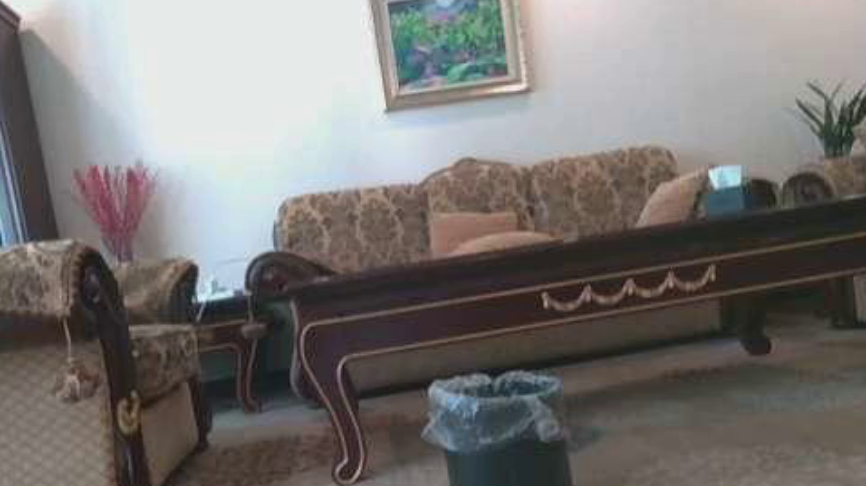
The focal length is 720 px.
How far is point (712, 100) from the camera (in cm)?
389.1
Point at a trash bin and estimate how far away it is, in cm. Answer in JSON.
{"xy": [500, 434], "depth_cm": 114.8}
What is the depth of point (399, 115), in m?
3.783
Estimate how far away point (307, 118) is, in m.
3.747
